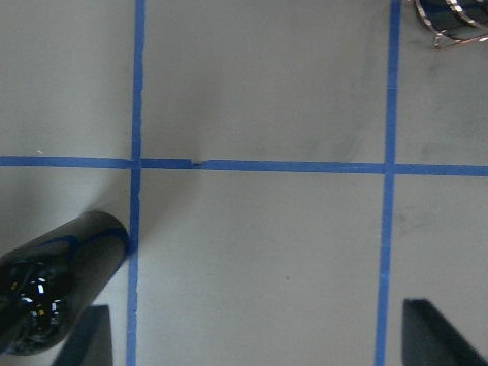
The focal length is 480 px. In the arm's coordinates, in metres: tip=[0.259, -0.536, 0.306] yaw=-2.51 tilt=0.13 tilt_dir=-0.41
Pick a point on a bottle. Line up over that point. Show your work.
Bottle: at (35, 291)
Where the gripper would land: (252, 201)
Error right in the picture: about -0.139 m
Error up in the picture: about -0.036 m
Picture right, in the arm's axes = (cos(yaw), sin(yaw)) = (cos(-2.51), sin(-2.51)) = (-0.807, -0.590)
Picture up, in the arm's axes = (-sin(yaw), cos(yaw)) = (0.590, -0.807)
Move = error right * picture right + error up * picture up = -0.139 * (-0.807, -0.590) + (-0.036) * (0.590, -0.807) = (0.091, 0.111) m
Target = tip + move = (0.259, -0.536) + (0.091, 0.111) = (0.350, -0.425) m
Length of the move = sqrt(0.091^2 + 0.111^2) = 0.144 m
Lined up before moving (within 0.02 m)? 0.144 >= 0.02, so no
